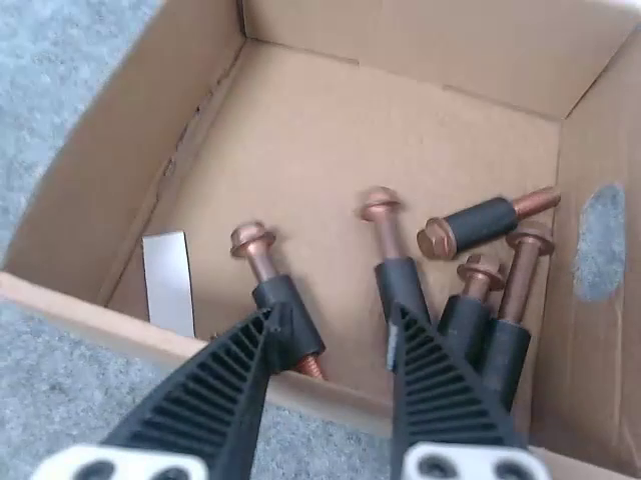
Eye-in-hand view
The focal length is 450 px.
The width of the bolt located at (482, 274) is 2 centimetres.
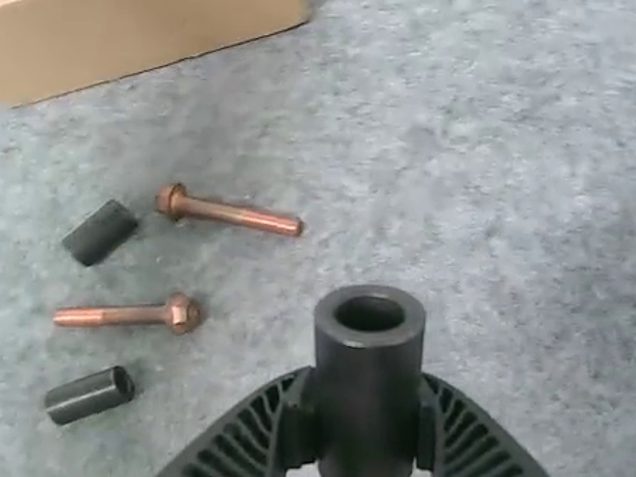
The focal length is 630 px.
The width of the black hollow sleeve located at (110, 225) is 2 centimetres.
